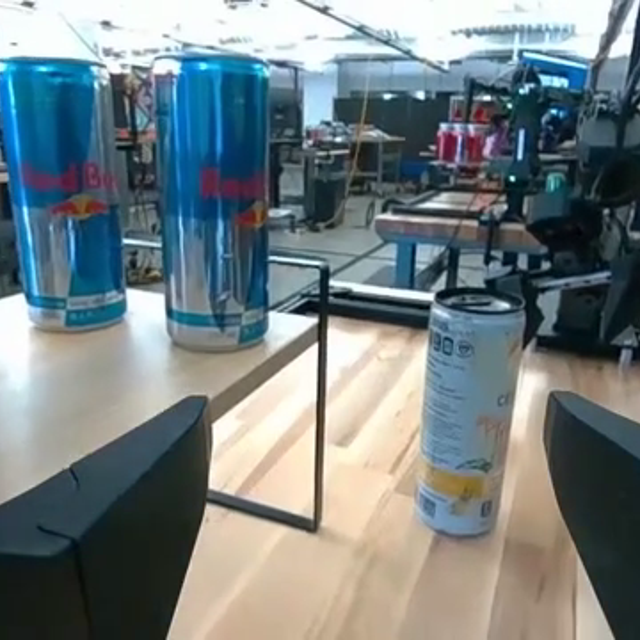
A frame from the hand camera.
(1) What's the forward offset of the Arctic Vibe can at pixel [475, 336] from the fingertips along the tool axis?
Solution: 8.6 in in the pointing direction.
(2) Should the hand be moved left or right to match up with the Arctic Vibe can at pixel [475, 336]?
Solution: Right, as far as I can tell.
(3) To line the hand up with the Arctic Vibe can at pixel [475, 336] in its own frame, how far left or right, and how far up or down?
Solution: You'd move 3.1 in right and 2.6 in down.
